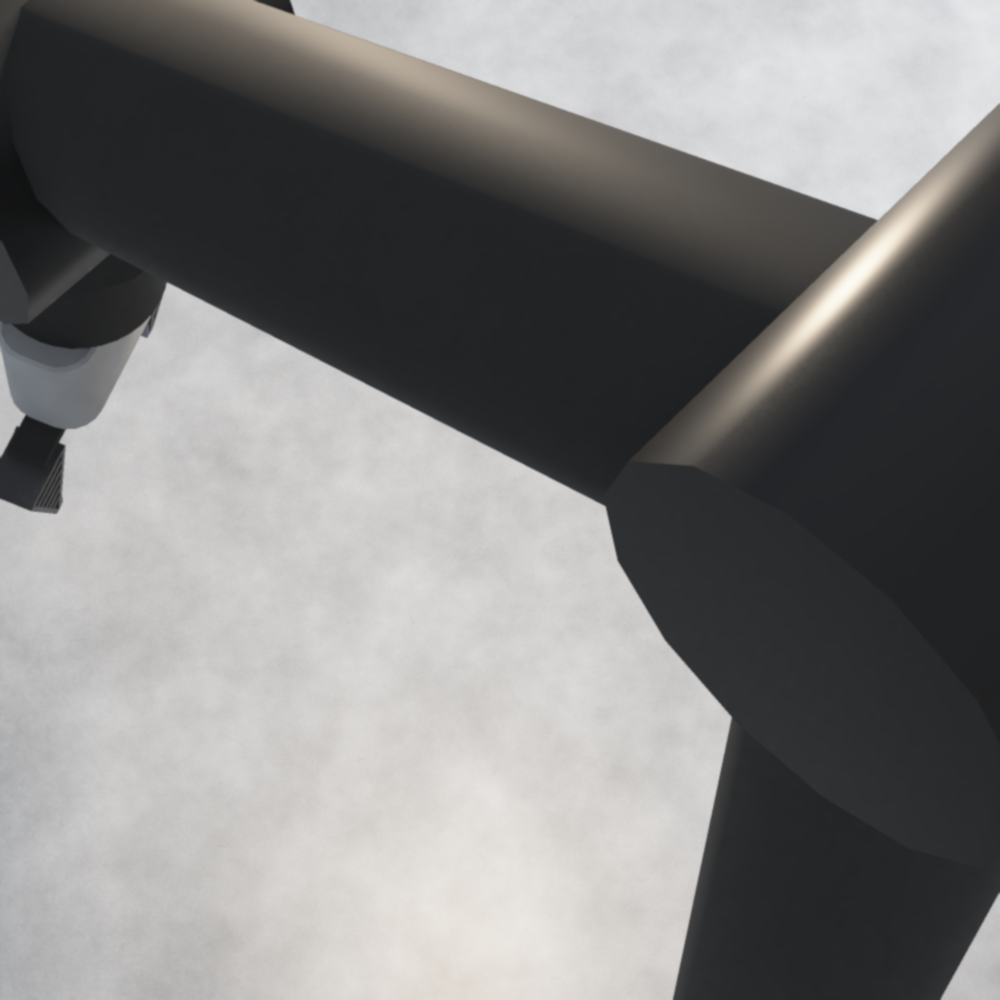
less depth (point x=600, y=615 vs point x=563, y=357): Point x=563, y=357
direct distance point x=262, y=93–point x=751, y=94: 0.89 m
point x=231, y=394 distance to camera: 1.43 m
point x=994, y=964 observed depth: 1.29 m
